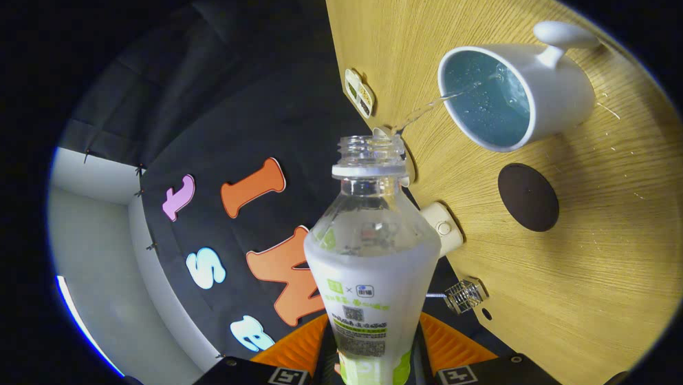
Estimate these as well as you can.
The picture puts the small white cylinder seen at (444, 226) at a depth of 43 cm.
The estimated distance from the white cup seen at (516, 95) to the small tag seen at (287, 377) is 26 cm.
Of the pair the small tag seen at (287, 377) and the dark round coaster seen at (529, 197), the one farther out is the dark round coaster.
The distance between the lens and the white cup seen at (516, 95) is 13 cm.
